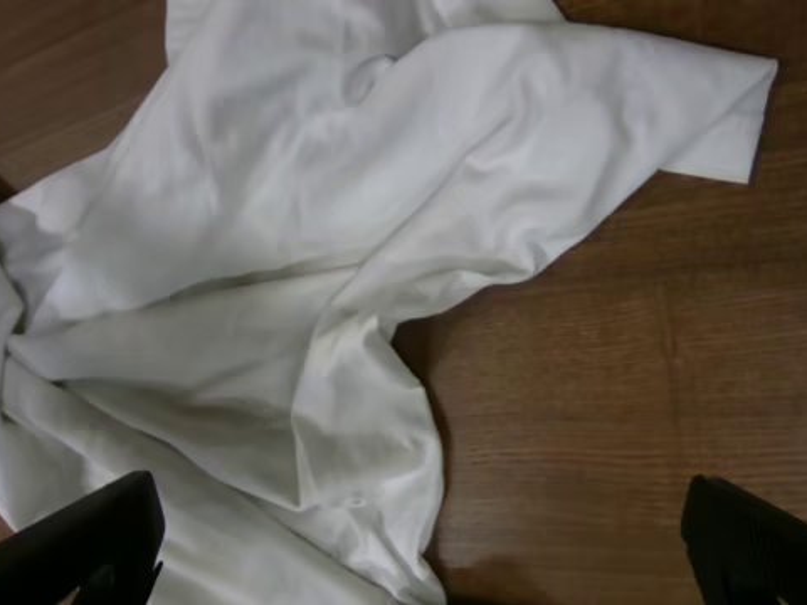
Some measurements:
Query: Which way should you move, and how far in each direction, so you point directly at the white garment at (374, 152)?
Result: Left 28mm, then up 30mm.
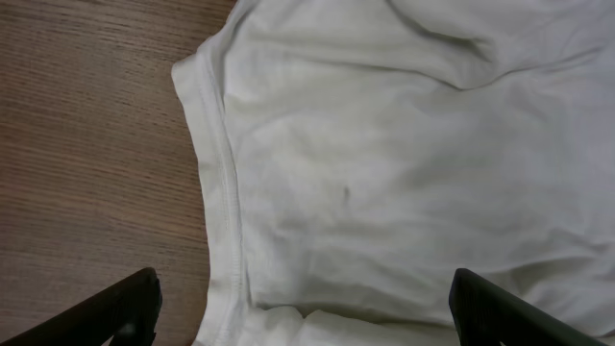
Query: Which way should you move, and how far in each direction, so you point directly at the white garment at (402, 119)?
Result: Right 56mm, then up 20mm.
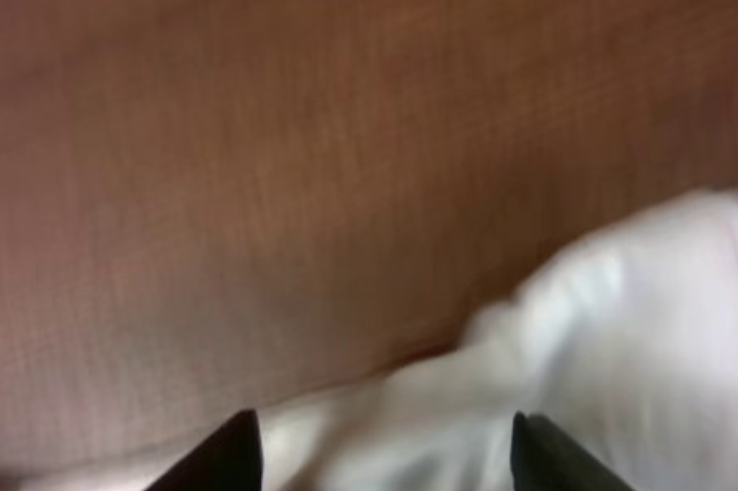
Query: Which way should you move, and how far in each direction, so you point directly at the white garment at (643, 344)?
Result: Right 50mm, then up 7mm.
